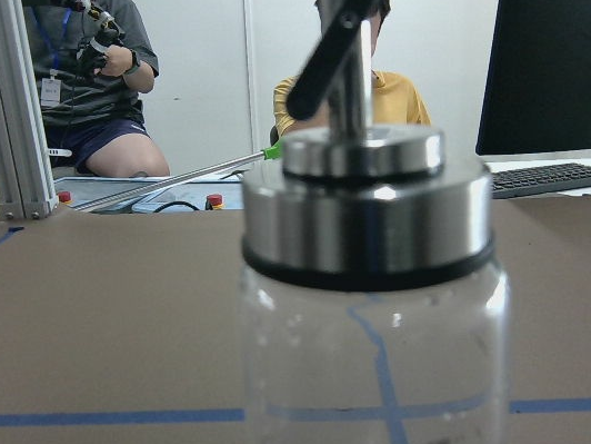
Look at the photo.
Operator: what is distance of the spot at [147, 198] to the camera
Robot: 39.9 inches or so.
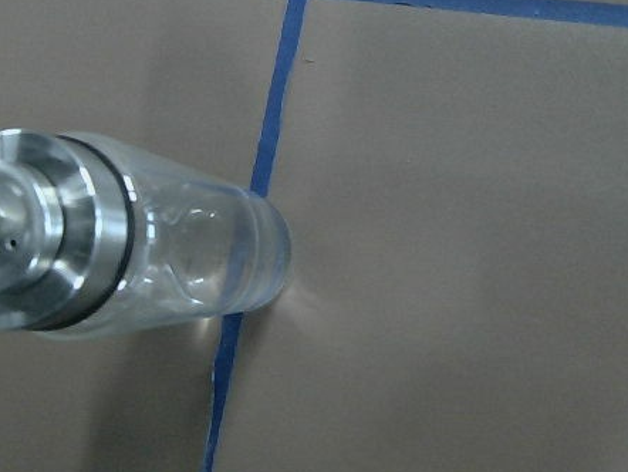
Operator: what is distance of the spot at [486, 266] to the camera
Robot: 11.9 inches or so.
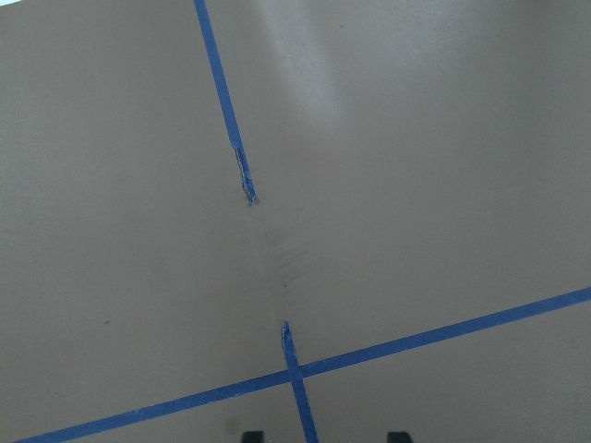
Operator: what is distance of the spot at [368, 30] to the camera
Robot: 15.4 inches or so.
